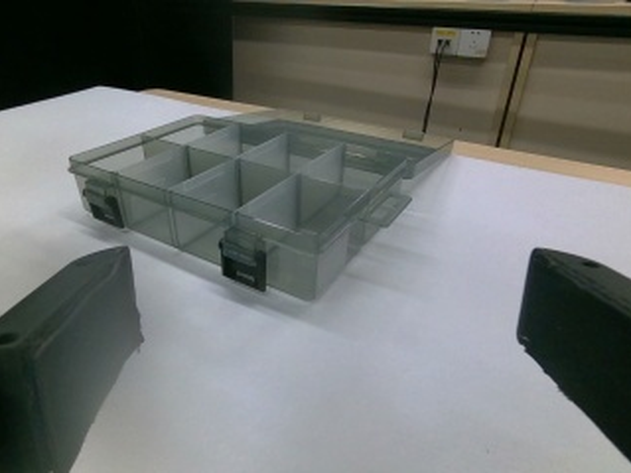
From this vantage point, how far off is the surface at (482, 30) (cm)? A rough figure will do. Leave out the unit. 130
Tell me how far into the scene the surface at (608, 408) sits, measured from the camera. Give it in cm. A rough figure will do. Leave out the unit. 7
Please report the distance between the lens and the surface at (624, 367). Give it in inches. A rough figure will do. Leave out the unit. 3
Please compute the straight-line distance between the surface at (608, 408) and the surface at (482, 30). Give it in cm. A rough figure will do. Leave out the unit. 145
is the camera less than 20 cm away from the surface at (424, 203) no
